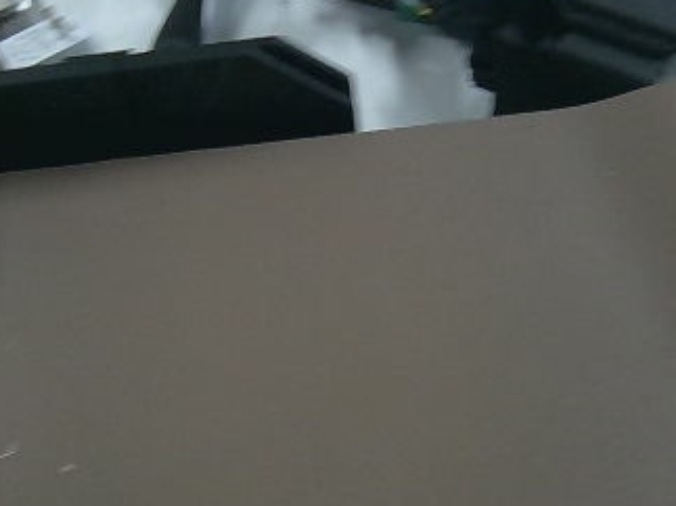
By my estimate, the spot at pixel (250, 331) is 417 mm from the camera.
By my estimate, the spot at pixel (404, 13) is 595 mm from the camera.
By my estimate, the spot at pixel (187, 86) is 453 mm from the camera.
